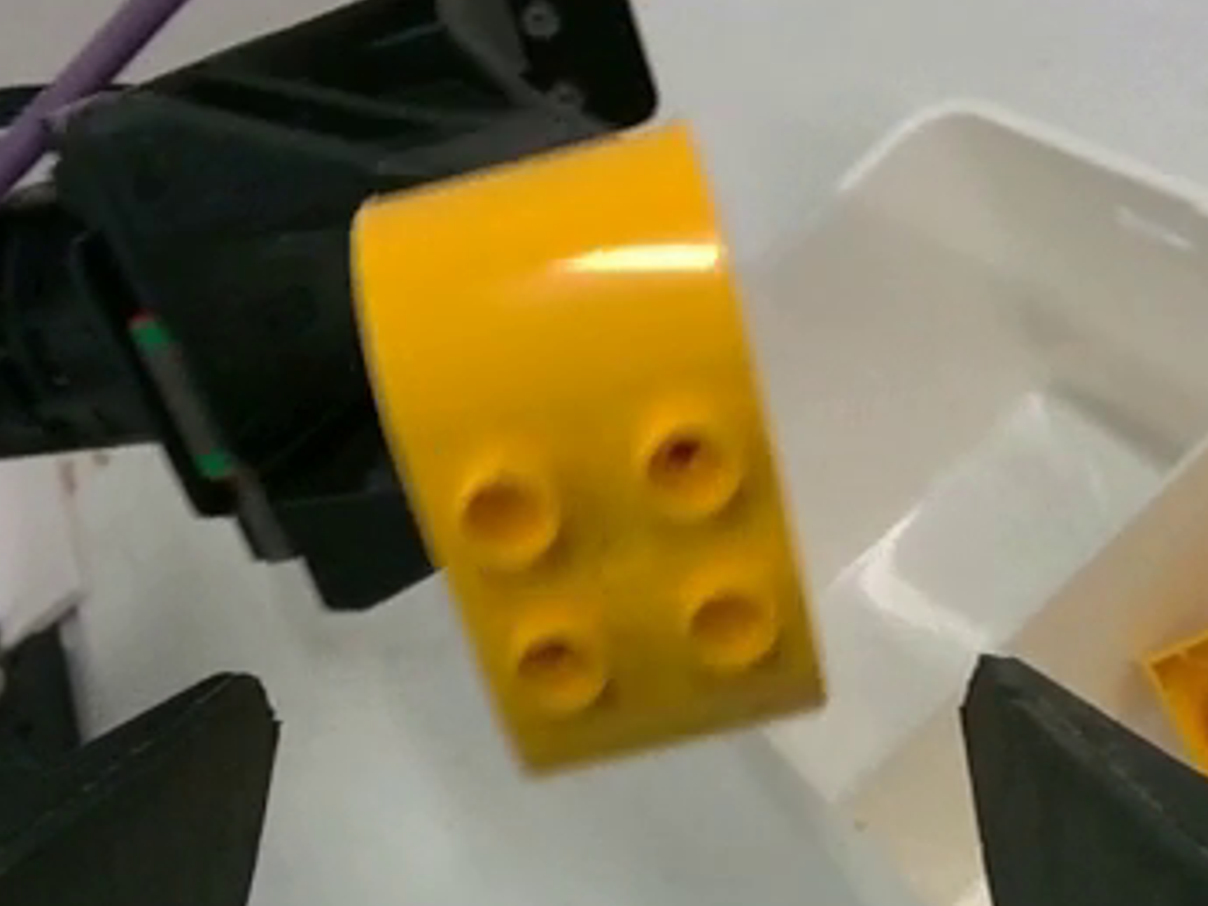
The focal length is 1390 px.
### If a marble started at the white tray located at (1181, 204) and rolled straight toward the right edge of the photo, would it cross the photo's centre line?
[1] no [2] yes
1

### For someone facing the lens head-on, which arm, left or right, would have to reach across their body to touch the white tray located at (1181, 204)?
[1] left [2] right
2

